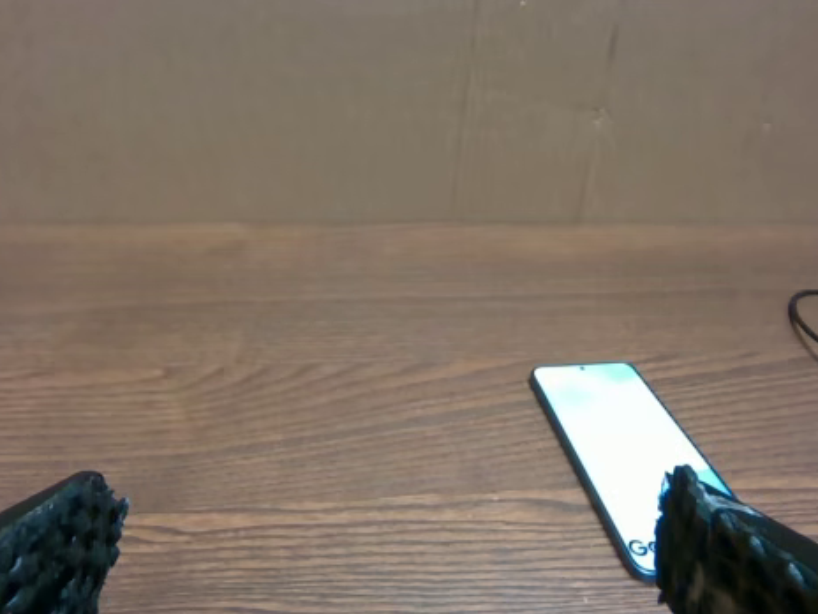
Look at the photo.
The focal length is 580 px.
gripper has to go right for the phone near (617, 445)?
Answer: yes
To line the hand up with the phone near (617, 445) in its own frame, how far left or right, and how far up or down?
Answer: right 0.131 metres, down 0.151 metres
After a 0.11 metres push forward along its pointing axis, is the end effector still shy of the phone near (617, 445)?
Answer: yes
